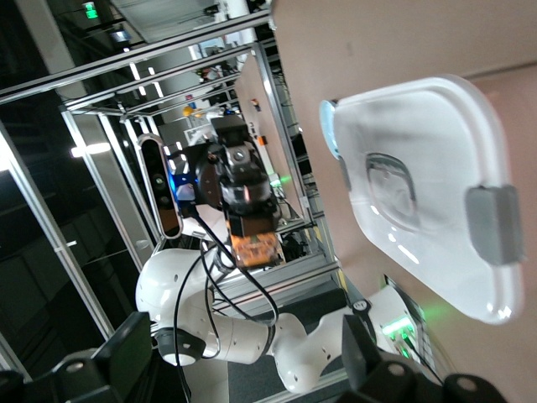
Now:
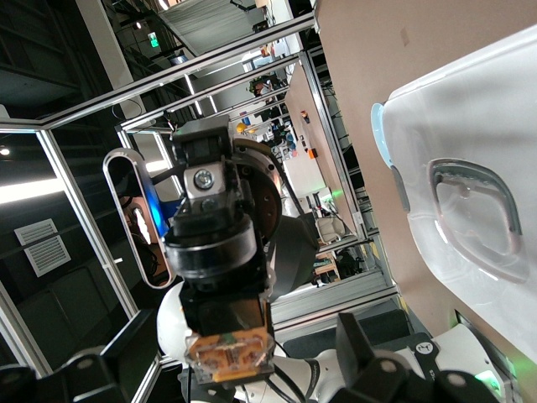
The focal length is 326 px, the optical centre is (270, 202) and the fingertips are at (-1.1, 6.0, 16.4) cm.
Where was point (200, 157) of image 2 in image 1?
[232, 141]
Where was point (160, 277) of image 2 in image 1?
[173, 230]
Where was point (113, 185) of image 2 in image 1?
[144, 161]
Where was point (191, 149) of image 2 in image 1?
[227, 137]
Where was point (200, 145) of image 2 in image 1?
[232, 135]
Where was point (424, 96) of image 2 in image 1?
[364, 107]
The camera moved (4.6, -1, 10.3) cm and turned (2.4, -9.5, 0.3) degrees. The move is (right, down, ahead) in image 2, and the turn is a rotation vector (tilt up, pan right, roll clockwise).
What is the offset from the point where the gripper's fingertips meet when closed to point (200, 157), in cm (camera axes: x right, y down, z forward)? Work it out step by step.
Match in image 1: (232, 141)
Lens distortion: small
Corrected for the turn = (232, 141) rotated by (-2.4, 9.5, -0.3) degrees = (286, 155)
Shift in x = 286 - 200 = 86 px
Pixels from centre = 286 - 270 = 16 px
Depth = (focal length * move right - pixels from centre * move ahead) / shift = (326 * 4.6 - 16 * 10.3) / 86 = (1499.6 - 164.8) / 86 = 1334.8 / 86 = 15.5 cm
Right of the camera = (x - centre x) * depth / focal length = (200 - 270) * 15.5 / 326 = -3.3 cm
Down from the camera = (y - centre y) * depth / focal length = (157 - 202) * 15.5 / 326 = -2.1 cm
From the fingertips = (right, down, depth) - fingertips = (-3.3, -2.1, 15.5) - (-1.1, 6.0, 16.4) = (-2.2, -8.1, -0.9) cm
Between the fingers? no
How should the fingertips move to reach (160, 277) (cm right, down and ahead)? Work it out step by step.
Match in image 1: (173, 230)
Lens distortion: small
Corrected for the turn = (173, 230) rotated by (-2.4, 9.5, -0.3) degrees = (229, 243)
Shift in x = 229 - 160 = 69 px
Pixels from centre = 229 - 270 = -41 px
Depth = (focal length * move right - pixels from centre * move ahead) / shift = (326 * 4.6 - (-41) * 10.3) / 69 = (1499.6 - (-422.3)) / 69 = 1921.9 / 69 = 27.9 cm
Right of the camera = (x - centre x) * depth / focal length = (160 - 270) * 27.9 / 326 = -9.4 cm
Down from the camera = (y - centre y) * depth / focal length = (277 - 202) * 27.9 / 326 = 6.4 cm
From the fingertips = (right, down, depth) - fingertips = (-9.4, 6.4, 27.9) - (-1.1, 6.0, 16.4) = (-8.3, 0.4, 11.5) cm
Between the fingers? no
